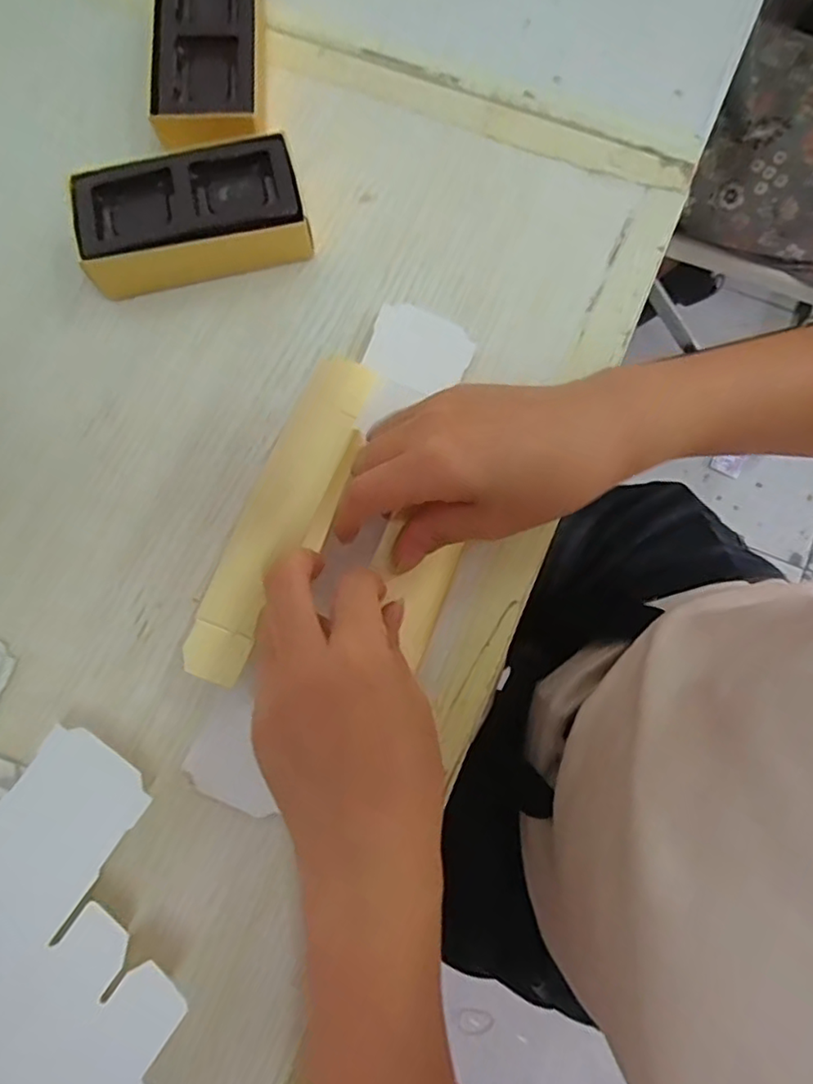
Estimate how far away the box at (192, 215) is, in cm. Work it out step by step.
Edges: (75, 242), (300, 194)
True span ≈ 12.0 cm
Span in pixels = √((300 - 75)² + (242 - 194)²) = 230 px
Focal length ≈ 620 px
Distance = focal length × true span / span in pixels = 620 × 12.0 / 230 = 32.3 cm
